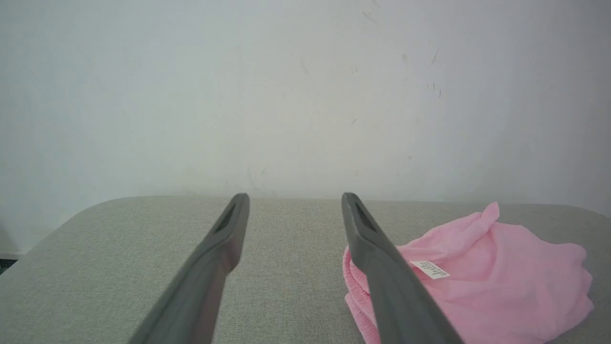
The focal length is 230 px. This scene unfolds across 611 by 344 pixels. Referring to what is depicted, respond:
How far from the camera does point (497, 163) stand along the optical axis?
1.930 ft

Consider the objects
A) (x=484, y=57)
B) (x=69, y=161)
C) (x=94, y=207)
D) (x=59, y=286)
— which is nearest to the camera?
(x=59, y=286)

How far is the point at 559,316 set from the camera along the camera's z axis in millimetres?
209

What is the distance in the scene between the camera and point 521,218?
0.420 meters

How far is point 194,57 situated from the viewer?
0.458 meters

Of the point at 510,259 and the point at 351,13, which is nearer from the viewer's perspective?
the point at 510,259

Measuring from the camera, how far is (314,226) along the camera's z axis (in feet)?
1.183

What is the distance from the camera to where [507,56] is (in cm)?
47.3

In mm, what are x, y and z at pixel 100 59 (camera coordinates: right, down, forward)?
(-413, -249, 451)

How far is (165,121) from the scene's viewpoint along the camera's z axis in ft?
1.680

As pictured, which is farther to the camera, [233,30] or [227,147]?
[227,147]

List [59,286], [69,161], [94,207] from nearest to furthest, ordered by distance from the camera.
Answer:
[59,286] → [94,207] → [69,161]

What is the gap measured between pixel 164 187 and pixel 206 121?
21.8 centimetres

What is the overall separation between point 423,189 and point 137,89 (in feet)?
2.338

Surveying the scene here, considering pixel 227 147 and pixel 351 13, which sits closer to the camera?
pixel 351 13

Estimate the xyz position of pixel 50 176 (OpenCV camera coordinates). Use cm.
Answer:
(-64.8, -1.7, 56.4)

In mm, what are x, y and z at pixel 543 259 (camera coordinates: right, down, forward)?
(307, 98, 284)

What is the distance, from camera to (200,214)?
1.252ft

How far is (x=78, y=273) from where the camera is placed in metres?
0.268

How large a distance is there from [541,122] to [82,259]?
93.1 cm

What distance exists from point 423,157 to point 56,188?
949 millimetres

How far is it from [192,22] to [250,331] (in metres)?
0.518

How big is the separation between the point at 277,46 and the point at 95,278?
1.527 feet
